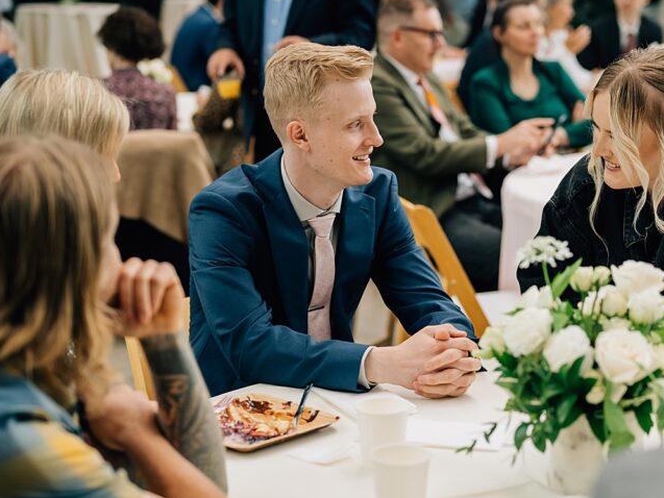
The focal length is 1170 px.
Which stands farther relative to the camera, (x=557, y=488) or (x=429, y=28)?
(x=429, y=28)

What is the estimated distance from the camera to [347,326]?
2.50 meters

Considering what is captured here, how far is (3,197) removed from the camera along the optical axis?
1.23 meters

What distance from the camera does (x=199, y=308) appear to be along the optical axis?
2396mm

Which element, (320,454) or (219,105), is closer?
(320,454)

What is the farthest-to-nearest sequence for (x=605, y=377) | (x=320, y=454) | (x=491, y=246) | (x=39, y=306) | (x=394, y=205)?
1. (x=491, y=246)
2. (x=394, y=205)
3. (x=320, y=454)
4. (x=605, y=377)
5. (x=39, y=306)

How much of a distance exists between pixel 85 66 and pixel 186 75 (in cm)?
403

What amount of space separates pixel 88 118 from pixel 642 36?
6.09 m

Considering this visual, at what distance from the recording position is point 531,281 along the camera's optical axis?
100 inches

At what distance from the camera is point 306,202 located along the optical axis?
2.41 meters

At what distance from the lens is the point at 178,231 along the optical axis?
4489 mm

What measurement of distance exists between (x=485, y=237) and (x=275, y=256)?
2026 millimetres

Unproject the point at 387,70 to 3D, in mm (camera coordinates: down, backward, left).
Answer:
(-666, -4356, -206)

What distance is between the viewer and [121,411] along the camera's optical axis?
1472mm

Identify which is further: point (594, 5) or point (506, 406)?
point (594, 5)

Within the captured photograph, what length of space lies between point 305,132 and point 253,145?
2698 millimetres

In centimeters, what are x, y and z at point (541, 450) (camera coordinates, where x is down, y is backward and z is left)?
(27, -157, -28)

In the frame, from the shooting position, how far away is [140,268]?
1.49m

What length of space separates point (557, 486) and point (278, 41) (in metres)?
3.31

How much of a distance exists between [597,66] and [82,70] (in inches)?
184

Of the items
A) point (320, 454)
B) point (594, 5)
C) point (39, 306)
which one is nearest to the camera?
point (39, 306)

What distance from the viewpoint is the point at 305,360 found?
2111mm

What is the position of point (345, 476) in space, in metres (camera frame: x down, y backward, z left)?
(0.33, -1.73, -0.02)
